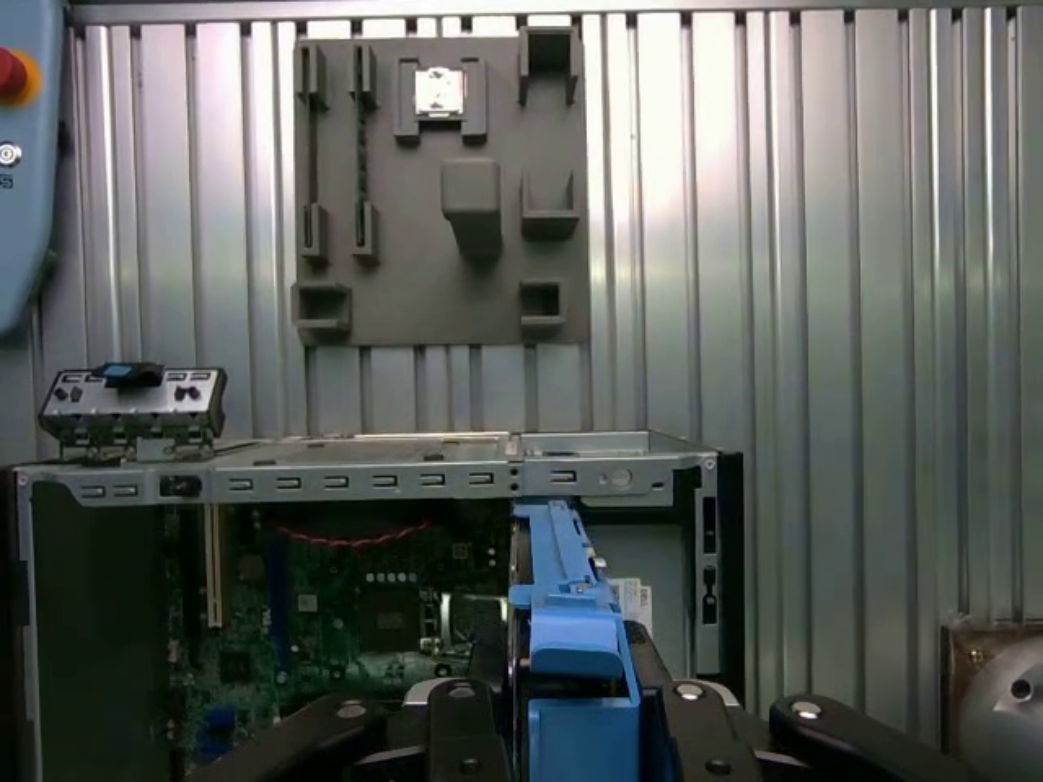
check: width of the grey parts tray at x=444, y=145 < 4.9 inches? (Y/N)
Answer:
N.
